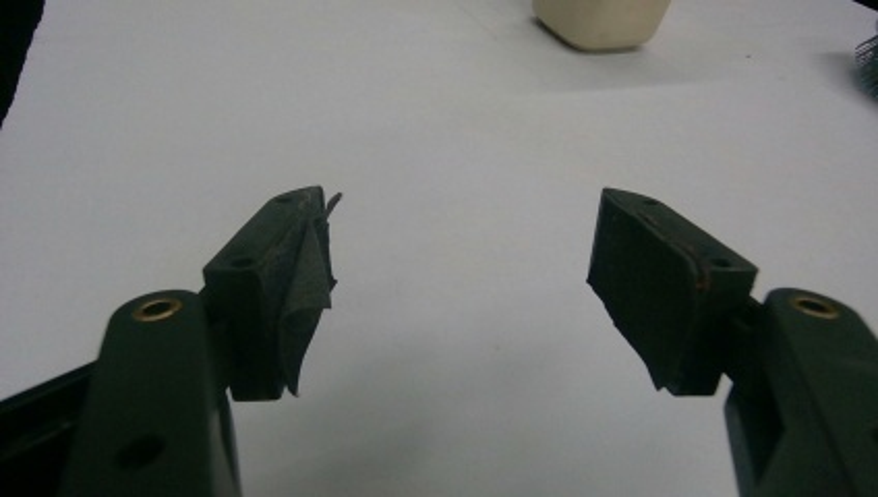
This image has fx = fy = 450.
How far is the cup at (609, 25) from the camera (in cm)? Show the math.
Actual size ≈ 8.5 cm
Edge pixels: (543, 25), (659, 25)
Size in pixels = 659 − 543 = 116 px
Distance = focal length × actual size ÷ size in pixels = 450 × 8.5 ÷ 116 = 33.0 cm
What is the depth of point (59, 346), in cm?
13.3
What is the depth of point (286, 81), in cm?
25.3
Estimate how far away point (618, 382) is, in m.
0.150
